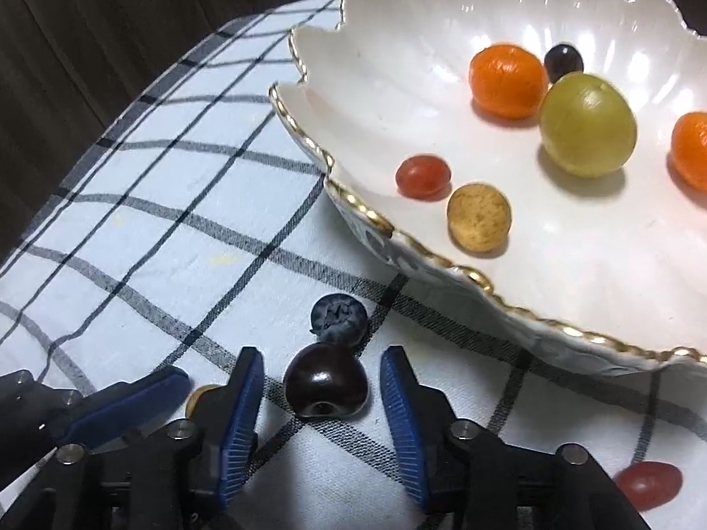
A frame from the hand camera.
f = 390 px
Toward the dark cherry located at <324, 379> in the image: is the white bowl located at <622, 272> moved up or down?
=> down
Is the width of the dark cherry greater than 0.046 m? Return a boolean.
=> false
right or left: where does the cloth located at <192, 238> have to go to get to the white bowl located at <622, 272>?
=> right
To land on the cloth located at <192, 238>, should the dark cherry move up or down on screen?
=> up
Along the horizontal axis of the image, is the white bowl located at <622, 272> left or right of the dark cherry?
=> right
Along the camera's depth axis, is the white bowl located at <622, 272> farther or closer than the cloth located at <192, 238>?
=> closer
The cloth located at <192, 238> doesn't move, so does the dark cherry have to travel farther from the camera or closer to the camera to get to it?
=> farther
